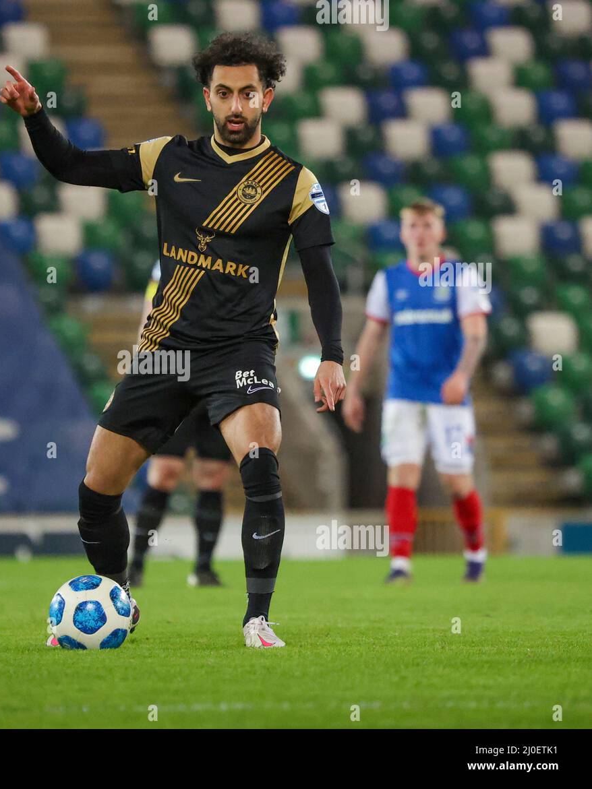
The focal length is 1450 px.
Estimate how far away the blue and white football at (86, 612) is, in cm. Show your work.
Opposite edges: (48, 612), (134, 612)
True size ≈ 32.4 cm
Apparent size = 134 − 48 = 86 px
Distance from the camera = focal length × true size ÷ apparent size = 1450 × 32.4 ÷ 86 = 546.3 cm
